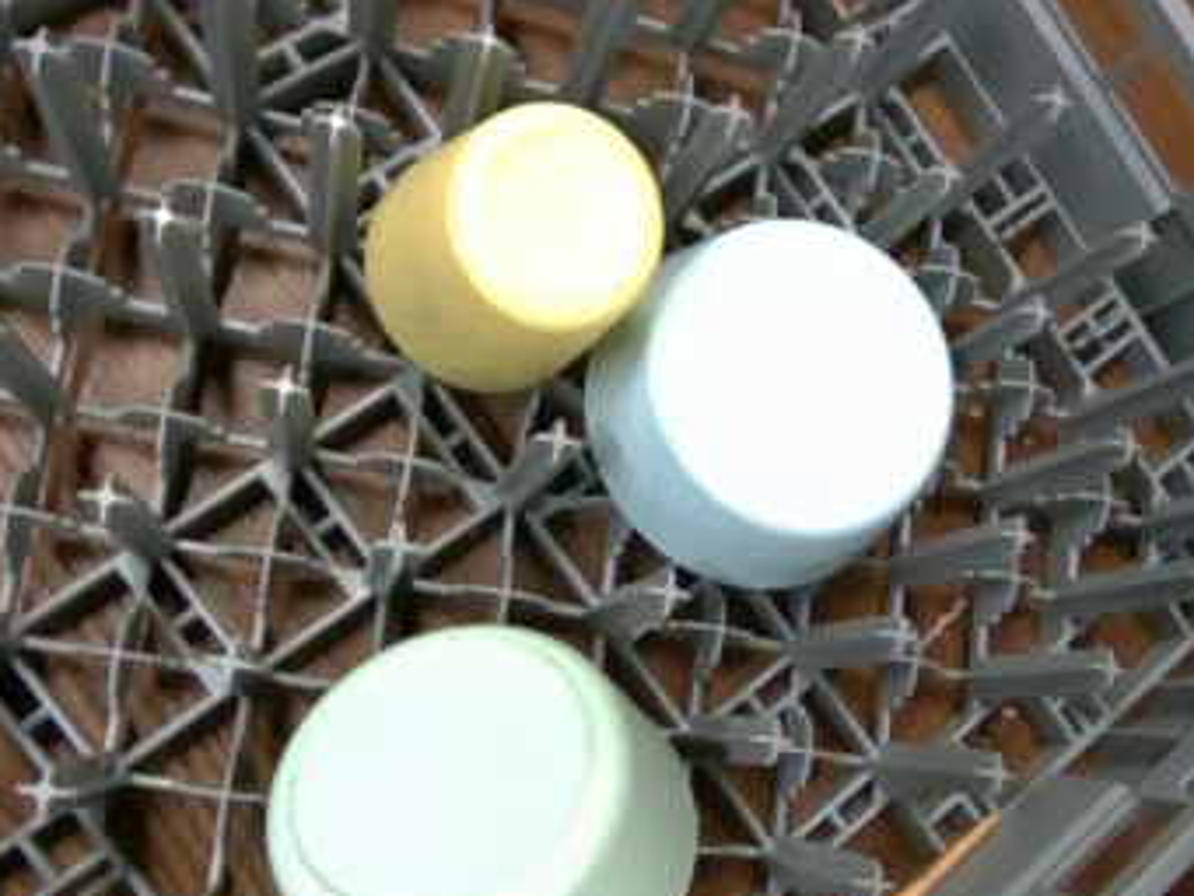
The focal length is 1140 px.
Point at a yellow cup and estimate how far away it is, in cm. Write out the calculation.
Pixel: (519, 218)
Endpoints: (452, 145), (583, 352)
Apparent size = √((583 − 452)² + (352 − 145)²) = 245 px
Physical size ≈ 6.0 cm
Distance from the camera = focal length × physical size ÷ apparent size = 1140 × 6.0 ÷ 245 = 27.9 cm
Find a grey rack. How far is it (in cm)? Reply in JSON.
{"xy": [15, 481], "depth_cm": 35.2}
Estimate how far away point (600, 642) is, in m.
0.400
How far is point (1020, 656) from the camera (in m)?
0.410
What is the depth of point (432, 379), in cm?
38.8
